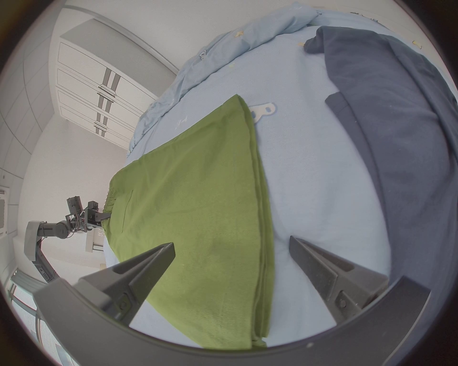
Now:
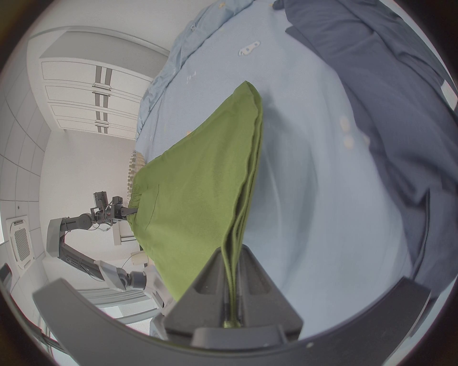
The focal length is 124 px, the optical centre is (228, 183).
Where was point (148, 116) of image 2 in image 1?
[140, 138]
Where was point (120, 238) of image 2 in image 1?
[92, 245]
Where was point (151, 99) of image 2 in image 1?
[147, 123]
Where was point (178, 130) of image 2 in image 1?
hidden
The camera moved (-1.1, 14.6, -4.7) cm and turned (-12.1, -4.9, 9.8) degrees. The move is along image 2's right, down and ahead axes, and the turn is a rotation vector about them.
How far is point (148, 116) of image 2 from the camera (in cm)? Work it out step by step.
In image 1: (140, 138)
Lens distortion: too large to triangulate
Depth by eye ≈ 77.2 cm
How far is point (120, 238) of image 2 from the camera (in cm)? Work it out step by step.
In image 1: (92, 245)
Lens distortion: too large to triangulate
Depth by eye ≈ 235.5 cm
